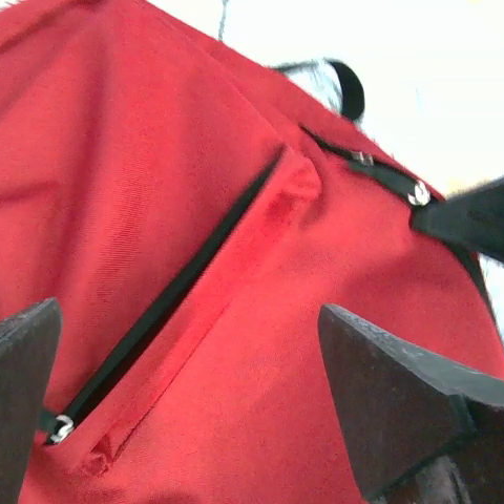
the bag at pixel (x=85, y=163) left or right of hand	left
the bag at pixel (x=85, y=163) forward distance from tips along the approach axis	0.125 meters
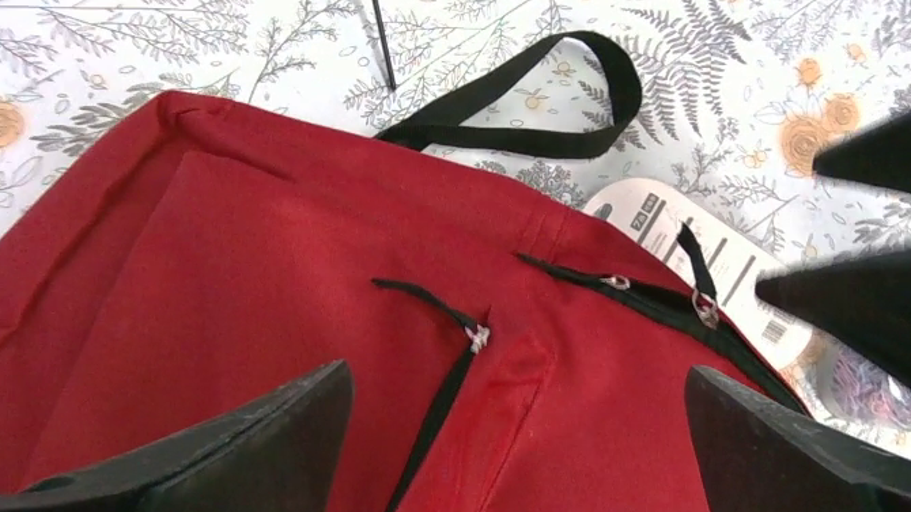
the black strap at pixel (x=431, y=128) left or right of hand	left
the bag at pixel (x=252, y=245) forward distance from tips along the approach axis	0.095 meters
